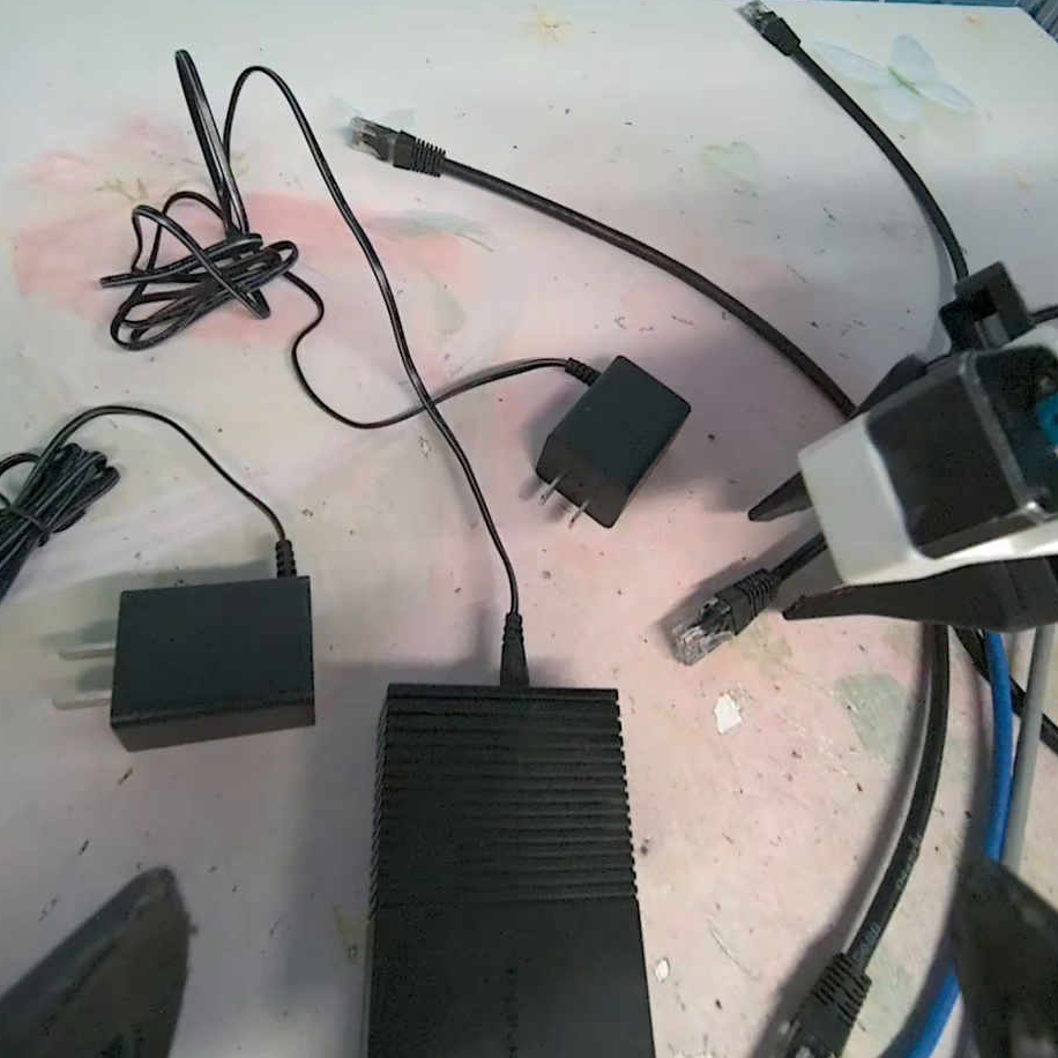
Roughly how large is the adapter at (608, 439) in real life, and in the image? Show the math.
Actual span ≈ 5.4 cm
Edges: (568, 499), (652, 377)
Span in the image = √((652 − 568)² + (499 − 377)²) = 148 px
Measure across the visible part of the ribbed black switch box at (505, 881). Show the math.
Actual span ≈ 6.6 cm
Edges: (371, 881), (634, 881)
Span in the image = 634 − 371 = 263 px
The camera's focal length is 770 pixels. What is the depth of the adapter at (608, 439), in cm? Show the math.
Depth = focal length × actual span ÷ span in the image = 770 × 5.4 ÷ 148 = 28.1 cm
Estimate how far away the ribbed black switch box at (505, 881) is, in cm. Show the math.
Depth = focal length × actual span ÷ span in the image = 770 × 6.6 ÷ 263 = 19.3 cm
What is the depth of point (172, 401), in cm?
27.0
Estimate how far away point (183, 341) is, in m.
0.284
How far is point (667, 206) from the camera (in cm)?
39.6
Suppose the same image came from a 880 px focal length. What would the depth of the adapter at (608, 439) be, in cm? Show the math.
Depth = focal length × actual span ÷ span in the image = 880 × 5.4 ÷ 148 = 32.1 cm
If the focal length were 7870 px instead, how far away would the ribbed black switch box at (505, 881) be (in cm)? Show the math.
Depth = focal length × actual span ÷ span in the image = 7870 × 6.6 ÷ 263 = 197.5 cm
